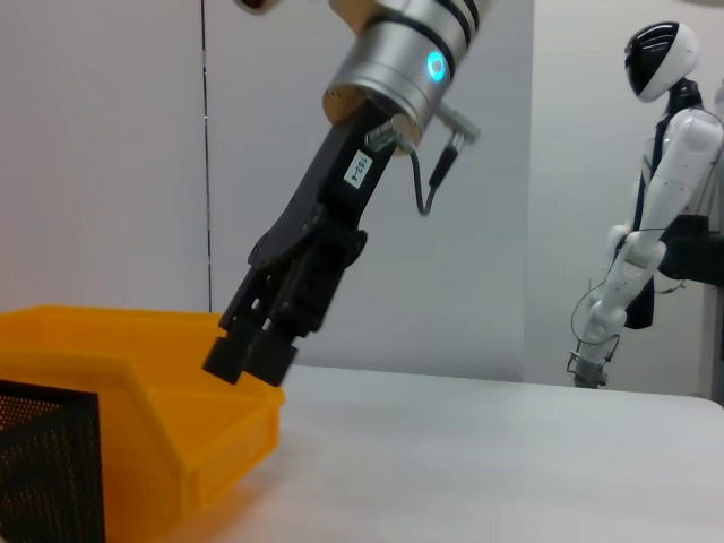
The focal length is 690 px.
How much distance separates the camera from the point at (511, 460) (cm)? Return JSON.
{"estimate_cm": 55.9}
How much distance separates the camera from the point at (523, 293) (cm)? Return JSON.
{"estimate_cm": 79.4}
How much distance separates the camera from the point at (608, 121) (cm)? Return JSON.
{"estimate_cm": 250.1}
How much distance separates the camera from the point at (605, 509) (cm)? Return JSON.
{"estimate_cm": 47.6}
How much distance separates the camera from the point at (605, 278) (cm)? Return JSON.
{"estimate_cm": 190.5}
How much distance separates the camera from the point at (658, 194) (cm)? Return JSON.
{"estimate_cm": 180.3}
